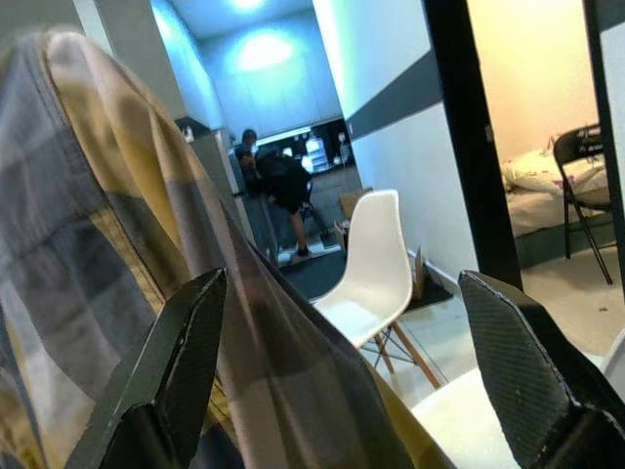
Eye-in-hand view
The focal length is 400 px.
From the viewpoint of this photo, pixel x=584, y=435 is 0.066 meters away.
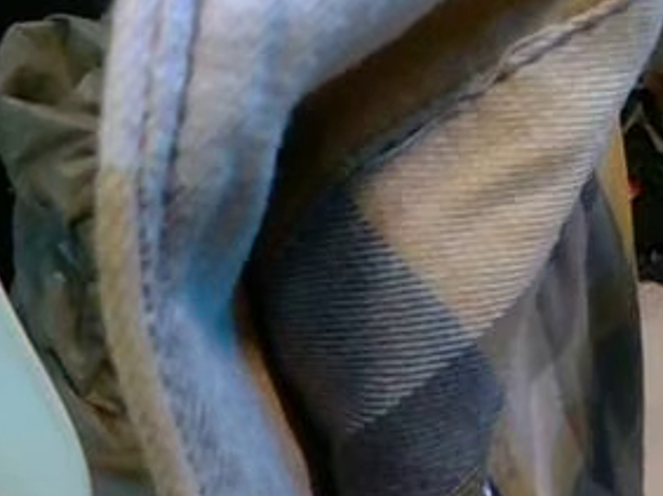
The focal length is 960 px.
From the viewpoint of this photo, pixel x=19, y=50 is 1.007 meters away.
